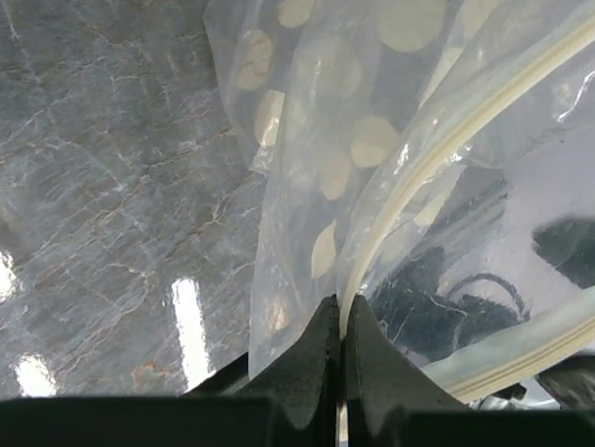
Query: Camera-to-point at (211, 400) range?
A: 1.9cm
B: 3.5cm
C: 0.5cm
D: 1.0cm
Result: B
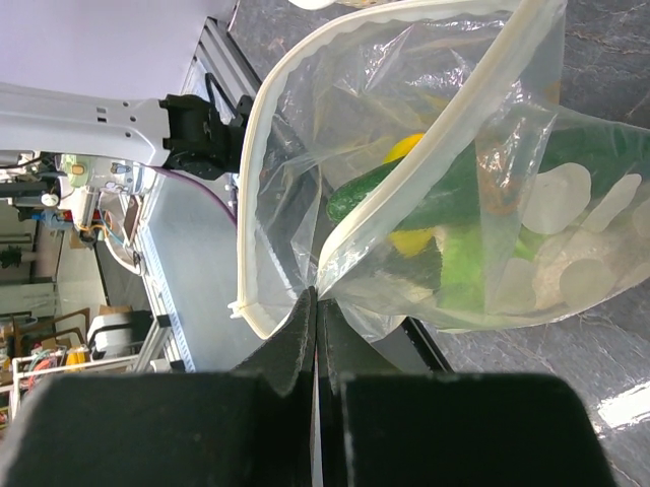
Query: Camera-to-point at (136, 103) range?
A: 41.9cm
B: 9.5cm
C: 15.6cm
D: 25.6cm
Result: A
